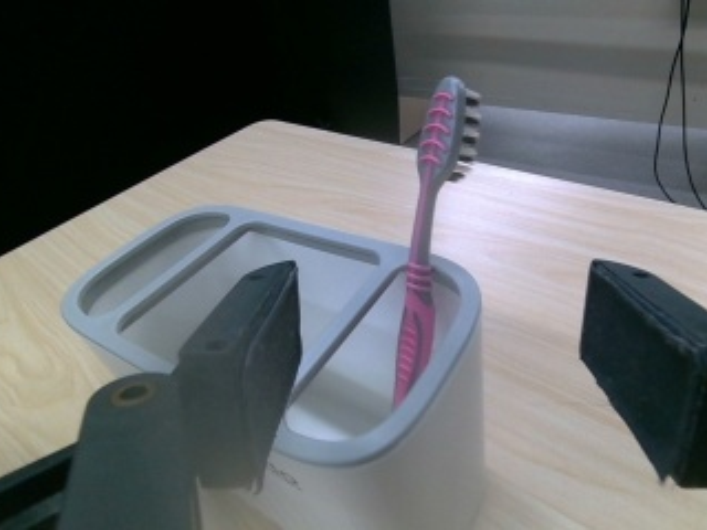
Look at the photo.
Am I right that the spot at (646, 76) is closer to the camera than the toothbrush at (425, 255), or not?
no
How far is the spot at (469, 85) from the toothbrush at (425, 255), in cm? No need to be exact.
157 centimeters
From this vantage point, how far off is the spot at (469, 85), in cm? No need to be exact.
156 centimeters
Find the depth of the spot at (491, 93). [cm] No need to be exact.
153 centimeters
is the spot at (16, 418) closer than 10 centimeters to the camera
no
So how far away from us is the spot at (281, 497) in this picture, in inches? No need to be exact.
6 inches
